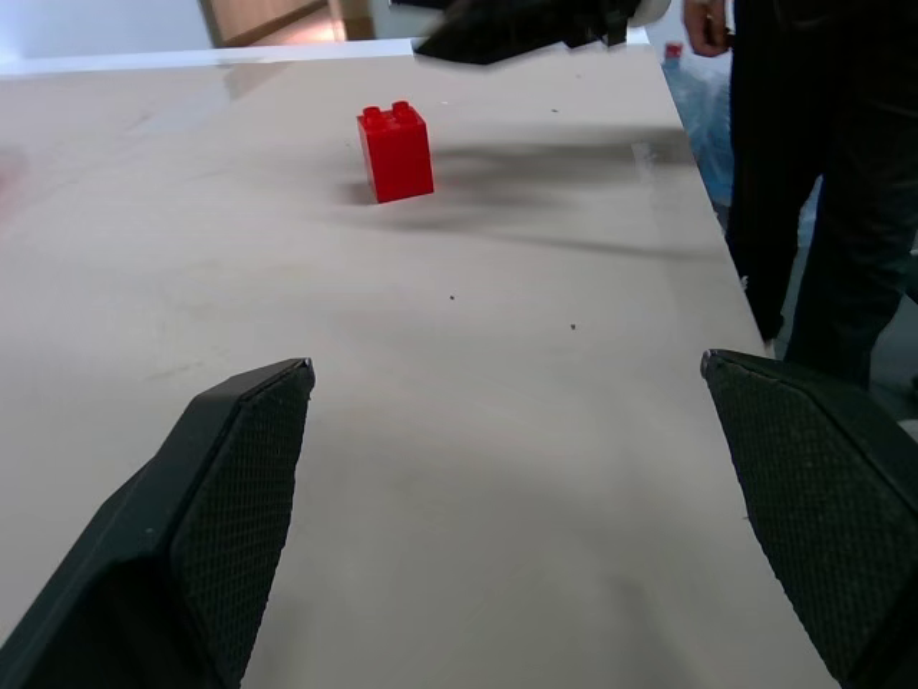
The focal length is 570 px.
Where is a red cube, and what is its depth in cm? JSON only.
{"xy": [393, 135], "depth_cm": 27.4}
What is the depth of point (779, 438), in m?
0.078
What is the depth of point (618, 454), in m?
0.157
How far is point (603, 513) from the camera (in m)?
0.143
